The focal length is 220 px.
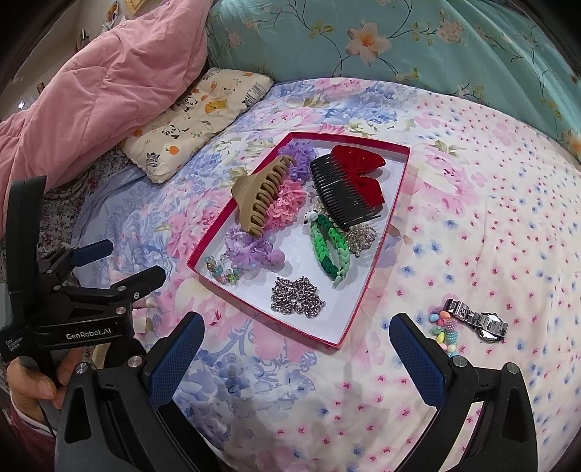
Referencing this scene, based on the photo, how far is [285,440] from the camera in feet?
0.517

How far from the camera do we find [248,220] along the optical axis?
0.845ft

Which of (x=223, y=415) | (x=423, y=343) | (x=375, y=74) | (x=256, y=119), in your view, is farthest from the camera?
(x=256, y=119)

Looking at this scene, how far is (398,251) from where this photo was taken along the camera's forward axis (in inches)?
9.28

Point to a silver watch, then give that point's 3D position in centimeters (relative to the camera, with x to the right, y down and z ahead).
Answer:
[480,321], at (19.3, 7.6, 16.3)

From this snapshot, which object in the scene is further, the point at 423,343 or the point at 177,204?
the point at 177,204

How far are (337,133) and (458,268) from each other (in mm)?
306

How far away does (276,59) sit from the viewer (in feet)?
1.488

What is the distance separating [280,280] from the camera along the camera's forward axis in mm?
251

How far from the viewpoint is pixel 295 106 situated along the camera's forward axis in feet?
1.552

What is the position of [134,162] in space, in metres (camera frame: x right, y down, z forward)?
(-0.421, -0.225, 0.439)

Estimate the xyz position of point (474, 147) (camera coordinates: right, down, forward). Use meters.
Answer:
(0.336, -0.190, 0.284)

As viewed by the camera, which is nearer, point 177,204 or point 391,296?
point 391,296

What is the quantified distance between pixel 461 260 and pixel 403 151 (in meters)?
0.181

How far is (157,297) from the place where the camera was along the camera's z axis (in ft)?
0.897

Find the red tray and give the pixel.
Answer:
(377, 240)

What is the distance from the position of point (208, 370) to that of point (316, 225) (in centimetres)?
20.8

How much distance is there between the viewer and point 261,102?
0.534 m

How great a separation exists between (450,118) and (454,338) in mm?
413
